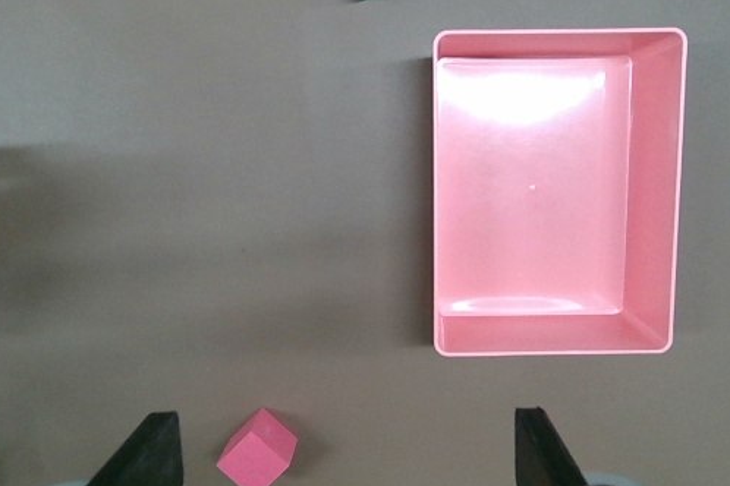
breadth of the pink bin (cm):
25
